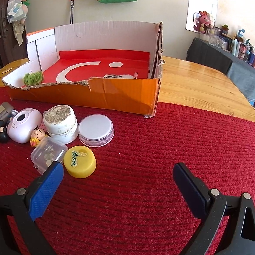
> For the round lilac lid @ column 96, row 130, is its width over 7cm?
No.
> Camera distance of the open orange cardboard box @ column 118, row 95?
13.4cm.
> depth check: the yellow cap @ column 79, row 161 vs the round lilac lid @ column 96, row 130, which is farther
The round lilac lid.
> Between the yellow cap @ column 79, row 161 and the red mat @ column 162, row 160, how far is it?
7.2cm.
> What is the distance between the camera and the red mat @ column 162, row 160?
11.5cm.
